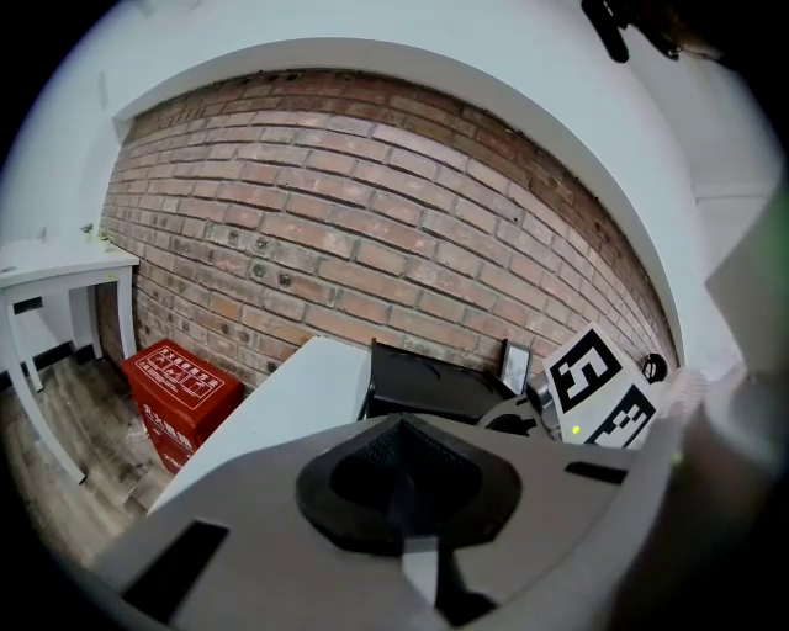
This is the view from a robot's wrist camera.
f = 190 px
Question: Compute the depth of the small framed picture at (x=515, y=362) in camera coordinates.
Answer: 17.6 in

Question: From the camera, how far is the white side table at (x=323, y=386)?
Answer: 10.5 in

